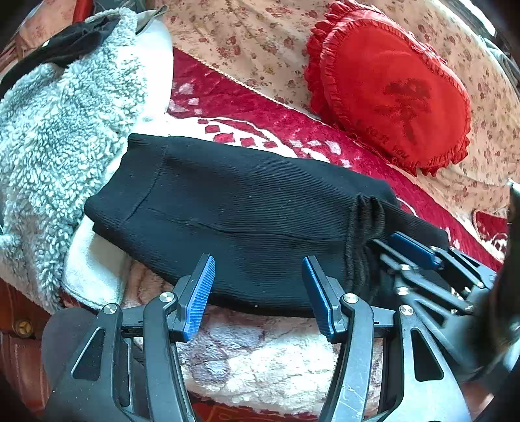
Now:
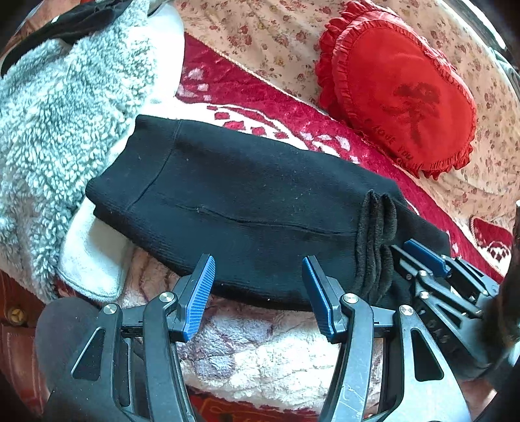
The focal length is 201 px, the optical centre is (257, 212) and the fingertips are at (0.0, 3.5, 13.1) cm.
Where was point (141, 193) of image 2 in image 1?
[134, 210]
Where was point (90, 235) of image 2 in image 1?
[90, 249]
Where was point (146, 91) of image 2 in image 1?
[137, 110]
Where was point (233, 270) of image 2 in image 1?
[223, 278]
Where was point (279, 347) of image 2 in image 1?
[271, 353]
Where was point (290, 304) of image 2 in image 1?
[279, 310]
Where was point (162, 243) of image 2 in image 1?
[154, 255]
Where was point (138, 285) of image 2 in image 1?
[137, 295]
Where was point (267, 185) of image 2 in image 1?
[253, 195]
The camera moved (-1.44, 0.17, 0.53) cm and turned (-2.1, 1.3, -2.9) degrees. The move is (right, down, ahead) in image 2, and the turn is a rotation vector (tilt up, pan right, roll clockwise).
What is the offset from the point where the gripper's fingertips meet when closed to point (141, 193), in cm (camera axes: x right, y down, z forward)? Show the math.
In image 1: (134, 210)
Lens distortion: too large to triangulate
Estimated depth ~ 12.8 cm
Right of the camera ~ -8.4 cm
Down from the camera ~ -1.4 cm
From the fingertips = (right, down, depth) - fingertips = (-8.4, -1.4, 12.8) - (0.0, 3.5, 13.1) = (-8.4, -4.9, -0.3) cm
Would closing now pinch that exact spot? no
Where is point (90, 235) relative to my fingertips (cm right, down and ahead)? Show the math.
In image 1: (90, 249)
Lens distortion: too large to triangulate
Estimated depth ~ 12.9 cm
Right of the camera ~ -14.6 cm
Down from the camera ~ 2.0 cm
From the fingertips = (right, down, depth) - fingertips = (-14.6, 2.0, 12.9) - (0.0, 3.5, 13.1) = (-14.6, -1.5, -0.2) cm
Would closing now pinch that exact spot? no
